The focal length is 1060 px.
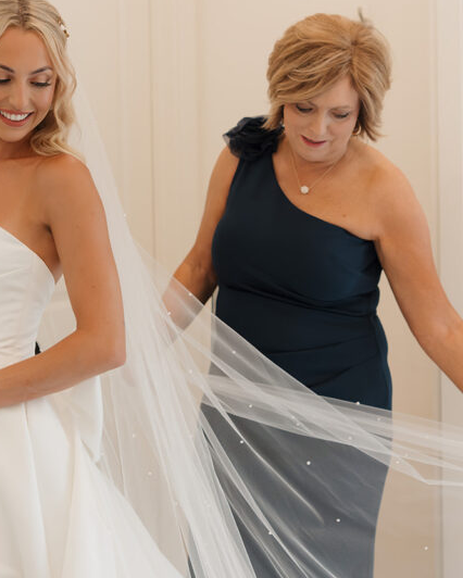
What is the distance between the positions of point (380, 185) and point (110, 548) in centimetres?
93

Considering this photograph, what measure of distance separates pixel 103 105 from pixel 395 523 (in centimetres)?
158

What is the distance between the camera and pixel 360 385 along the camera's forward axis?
85.9 inches

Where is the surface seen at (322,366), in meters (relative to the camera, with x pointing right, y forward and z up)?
(0.18, 2.14, -0.16)

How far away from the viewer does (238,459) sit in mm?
1935

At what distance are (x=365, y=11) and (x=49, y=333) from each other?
1536mm

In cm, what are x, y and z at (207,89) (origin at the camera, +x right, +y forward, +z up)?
(-8, 330, 62)

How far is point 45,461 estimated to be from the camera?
1630 mm

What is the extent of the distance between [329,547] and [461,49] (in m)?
1.18

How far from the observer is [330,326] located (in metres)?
2.16

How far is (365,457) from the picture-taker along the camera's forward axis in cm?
196

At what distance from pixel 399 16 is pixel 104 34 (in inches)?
33.2

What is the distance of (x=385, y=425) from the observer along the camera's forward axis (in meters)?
1.97

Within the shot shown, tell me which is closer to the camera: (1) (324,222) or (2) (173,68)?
(1) (324,222)

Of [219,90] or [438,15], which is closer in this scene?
[438,15]

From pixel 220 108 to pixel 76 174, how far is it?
1.62 m

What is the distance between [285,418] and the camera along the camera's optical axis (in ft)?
6.38

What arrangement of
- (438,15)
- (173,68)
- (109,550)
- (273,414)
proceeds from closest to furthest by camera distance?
(109,550), (273,414), (438,15), (173,68)

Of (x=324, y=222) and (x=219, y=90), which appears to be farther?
(x=219, y=90)

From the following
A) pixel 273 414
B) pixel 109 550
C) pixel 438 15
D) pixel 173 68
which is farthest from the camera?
pixel 173 68

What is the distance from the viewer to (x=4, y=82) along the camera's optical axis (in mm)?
1725

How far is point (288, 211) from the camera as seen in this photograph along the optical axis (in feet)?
6.99

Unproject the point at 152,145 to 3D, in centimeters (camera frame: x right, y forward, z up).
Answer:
(-24, 326, 44)
